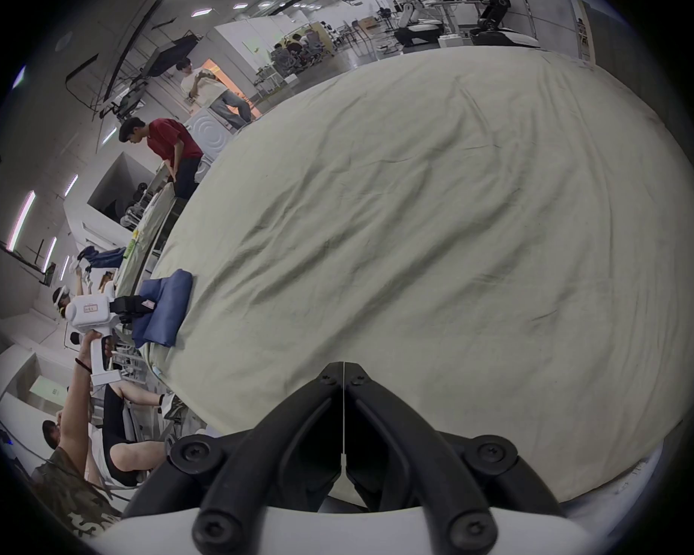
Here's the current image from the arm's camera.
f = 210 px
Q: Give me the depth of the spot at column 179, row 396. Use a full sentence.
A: The photo places the spot at column 179, row 396 at a depth of 26.0 cm.
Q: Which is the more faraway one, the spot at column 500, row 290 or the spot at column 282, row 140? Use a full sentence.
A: Of the two, the spot at column 500, row 290 and the spot at column 282, row 140, the farther is the spot at column 282, row 140.
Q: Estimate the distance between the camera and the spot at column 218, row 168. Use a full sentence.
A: The distance between the lens and the spot at column 218, row 168 is 69.8 cm.
